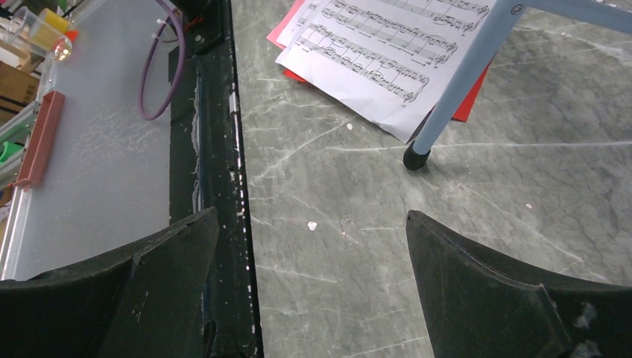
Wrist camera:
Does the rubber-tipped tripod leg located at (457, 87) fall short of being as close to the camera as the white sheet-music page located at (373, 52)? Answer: no
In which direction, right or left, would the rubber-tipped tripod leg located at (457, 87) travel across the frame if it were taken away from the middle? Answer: right
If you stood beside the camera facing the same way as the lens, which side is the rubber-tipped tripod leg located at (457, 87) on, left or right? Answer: right
